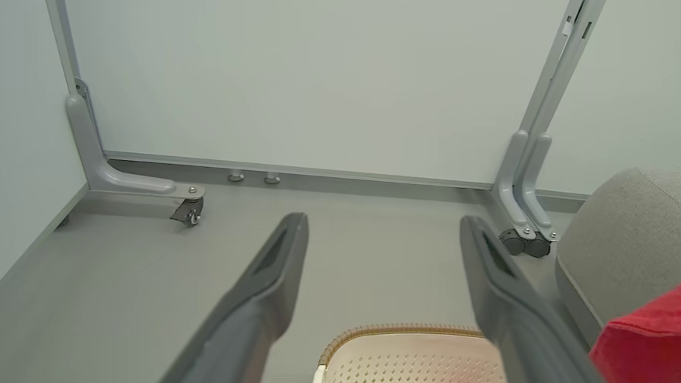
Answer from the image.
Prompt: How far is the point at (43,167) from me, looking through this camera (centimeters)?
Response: approx. 63.1 cm

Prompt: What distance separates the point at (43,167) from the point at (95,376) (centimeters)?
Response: approx. 33.7 cm

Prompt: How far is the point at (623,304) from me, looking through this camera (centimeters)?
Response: approx. 51.9 cm

